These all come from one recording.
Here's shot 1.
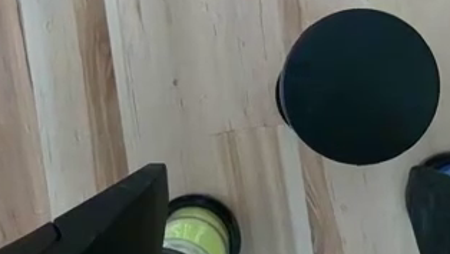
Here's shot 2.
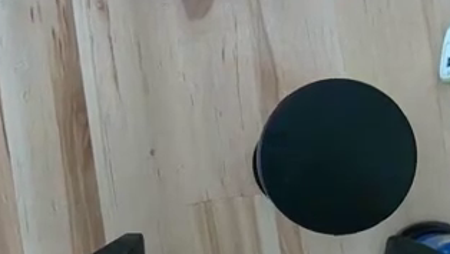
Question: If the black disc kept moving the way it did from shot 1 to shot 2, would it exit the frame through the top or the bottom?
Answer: the bottom

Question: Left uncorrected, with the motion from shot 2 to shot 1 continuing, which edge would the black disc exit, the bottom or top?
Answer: top

